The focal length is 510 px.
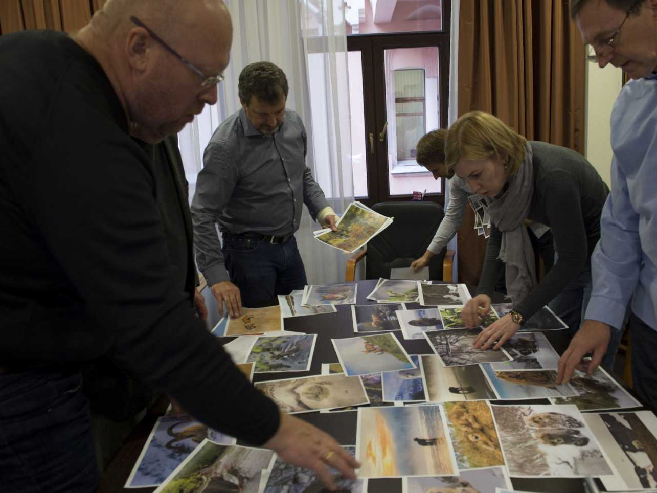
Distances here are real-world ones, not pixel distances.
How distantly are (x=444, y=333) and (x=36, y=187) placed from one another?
1.24 m

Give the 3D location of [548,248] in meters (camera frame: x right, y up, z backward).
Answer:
(0.96, -0.01, -2.17)

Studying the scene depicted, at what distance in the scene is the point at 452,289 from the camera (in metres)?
2.07

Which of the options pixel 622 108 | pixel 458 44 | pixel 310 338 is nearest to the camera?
pixel 622 108

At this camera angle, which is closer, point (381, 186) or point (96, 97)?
point (96, 97)

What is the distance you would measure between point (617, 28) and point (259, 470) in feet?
4.03

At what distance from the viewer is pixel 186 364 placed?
2.42 feet

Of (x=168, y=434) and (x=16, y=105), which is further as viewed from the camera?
(x=168, y=434)

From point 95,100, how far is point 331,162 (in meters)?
2.96

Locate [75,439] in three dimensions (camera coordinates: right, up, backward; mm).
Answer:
(-450, -344, -933)

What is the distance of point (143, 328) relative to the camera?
28.4 inches

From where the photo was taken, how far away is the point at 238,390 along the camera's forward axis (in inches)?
29.8

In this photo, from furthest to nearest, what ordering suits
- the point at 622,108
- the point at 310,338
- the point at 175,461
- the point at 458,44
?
the point at 458,44 > the point at 310,338 > the point at 622,108 > the point at 175,461

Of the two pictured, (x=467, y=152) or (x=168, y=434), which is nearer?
(x=168, y=434)

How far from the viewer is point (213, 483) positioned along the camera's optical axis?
961 mm

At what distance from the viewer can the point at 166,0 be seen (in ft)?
2.50

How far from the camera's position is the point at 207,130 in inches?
146

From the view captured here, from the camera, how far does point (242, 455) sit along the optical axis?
1034 mm

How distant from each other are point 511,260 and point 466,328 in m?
0.54

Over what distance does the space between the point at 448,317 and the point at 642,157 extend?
0.79 m

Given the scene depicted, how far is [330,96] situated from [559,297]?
87.4 inches

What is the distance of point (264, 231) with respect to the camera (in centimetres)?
248

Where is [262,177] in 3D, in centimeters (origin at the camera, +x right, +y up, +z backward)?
(-31, 33, -244)
